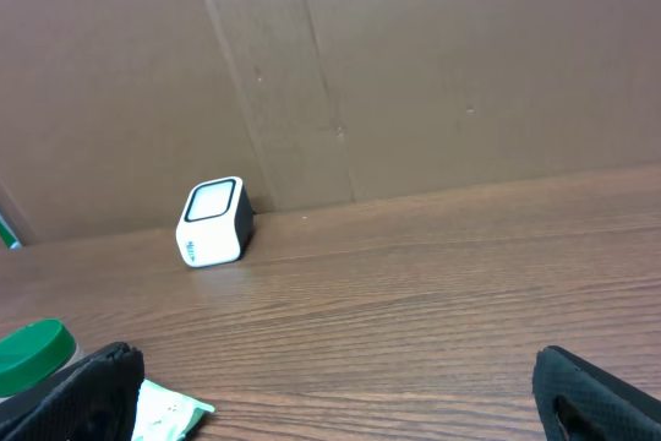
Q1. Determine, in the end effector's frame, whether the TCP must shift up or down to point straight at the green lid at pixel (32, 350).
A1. down

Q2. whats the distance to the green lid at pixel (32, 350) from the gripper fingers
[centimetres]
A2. 35.0 cm

